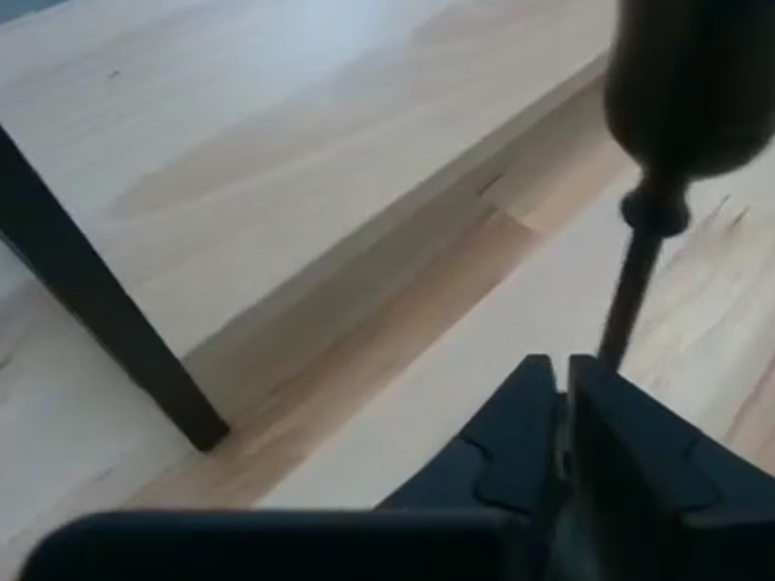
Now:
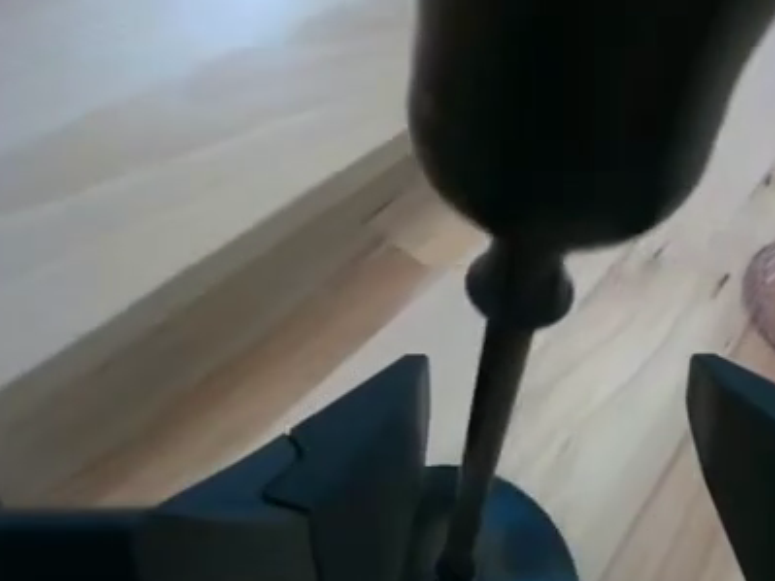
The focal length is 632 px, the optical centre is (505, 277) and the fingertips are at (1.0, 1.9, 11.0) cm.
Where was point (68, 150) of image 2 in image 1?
[244, 142]
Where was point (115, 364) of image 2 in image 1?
[298, 308]
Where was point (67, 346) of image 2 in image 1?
[266, 294]
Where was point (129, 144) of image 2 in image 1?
[289, 136]
